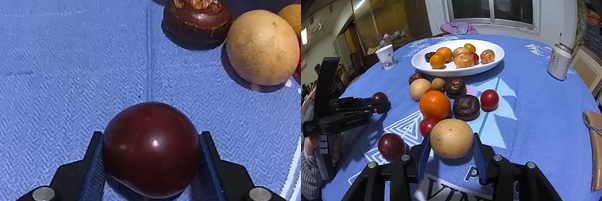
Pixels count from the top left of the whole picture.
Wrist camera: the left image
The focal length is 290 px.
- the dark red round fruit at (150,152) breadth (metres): 0.038
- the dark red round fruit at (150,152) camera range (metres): 0.098
